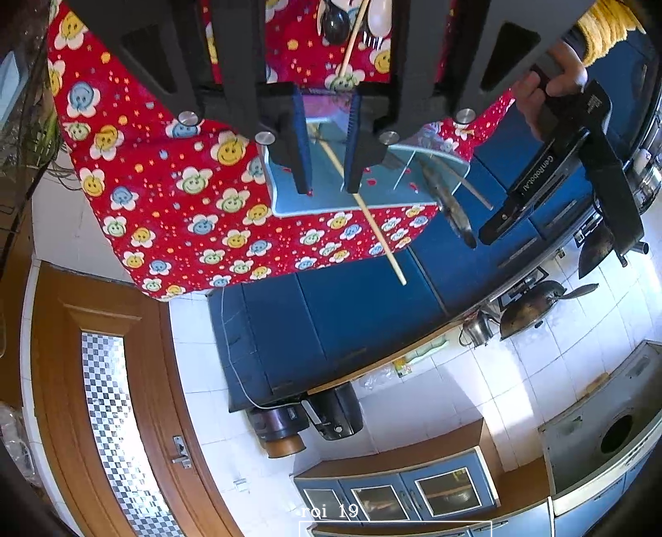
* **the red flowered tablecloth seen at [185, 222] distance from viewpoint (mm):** 276
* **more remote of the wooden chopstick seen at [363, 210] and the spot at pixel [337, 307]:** spot at pixel [337, 307]
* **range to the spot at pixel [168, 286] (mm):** 361
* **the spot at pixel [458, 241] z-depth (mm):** 706
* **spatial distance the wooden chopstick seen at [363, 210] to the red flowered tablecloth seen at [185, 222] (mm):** 216
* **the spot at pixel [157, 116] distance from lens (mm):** 170
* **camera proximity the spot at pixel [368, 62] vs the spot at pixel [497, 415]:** spot at pixel [368, 62]
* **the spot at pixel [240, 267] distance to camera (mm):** 395
